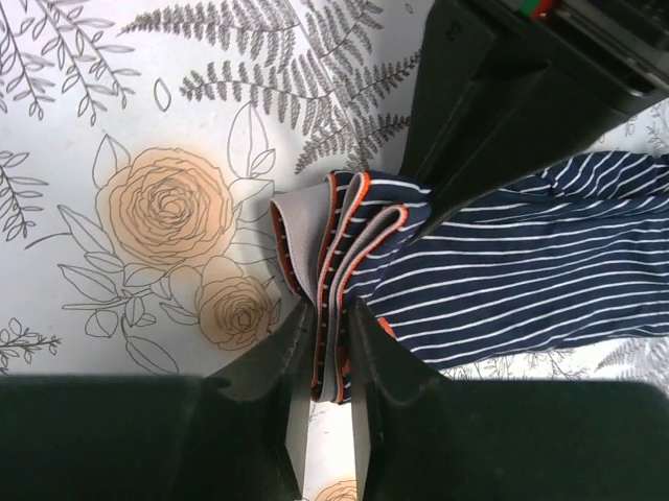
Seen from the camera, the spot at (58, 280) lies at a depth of 12cm.
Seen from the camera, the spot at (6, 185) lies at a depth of 11cm.
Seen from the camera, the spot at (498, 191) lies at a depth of 18cm.
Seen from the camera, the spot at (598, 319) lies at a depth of 22cm.
